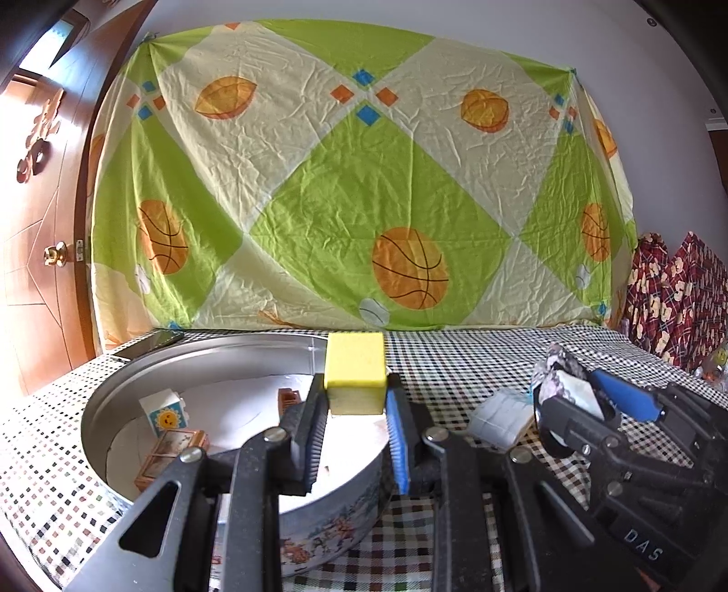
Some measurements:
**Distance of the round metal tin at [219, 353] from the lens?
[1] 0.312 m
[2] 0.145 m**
1

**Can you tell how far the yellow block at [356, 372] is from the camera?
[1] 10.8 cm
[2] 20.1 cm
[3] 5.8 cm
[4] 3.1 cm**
1

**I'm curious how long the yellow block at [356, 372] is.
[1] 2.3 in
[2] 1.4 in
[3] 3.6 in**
2

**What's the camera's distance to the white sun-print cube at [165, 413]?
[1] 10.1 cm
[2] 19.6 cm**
2

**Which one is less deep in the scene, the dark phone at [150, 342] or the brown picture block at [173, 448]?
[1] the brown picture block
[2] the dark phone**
1

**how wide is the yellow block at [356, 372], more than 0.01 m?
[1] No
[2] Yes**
2

